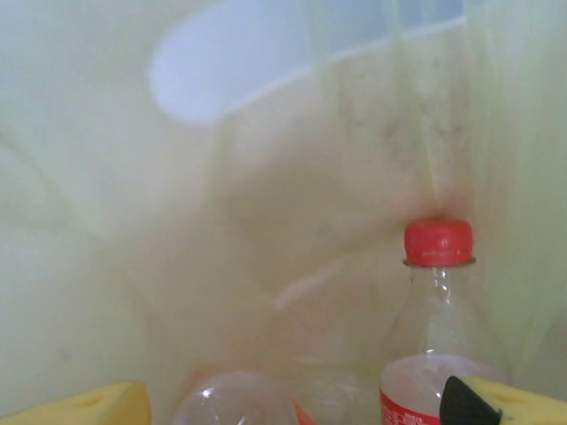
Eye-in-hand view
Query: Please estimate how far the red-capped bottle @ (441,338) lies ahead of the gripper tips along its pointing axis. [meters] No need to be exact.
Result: approximately 0.08 meters
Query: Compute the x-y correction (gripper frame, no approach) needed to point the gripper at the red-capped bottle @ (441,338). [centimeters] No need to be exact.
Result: right by 7 centimeters, then down by 5 centimeters
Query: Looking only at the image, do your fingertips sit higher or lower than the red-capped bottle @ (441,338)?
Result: lower
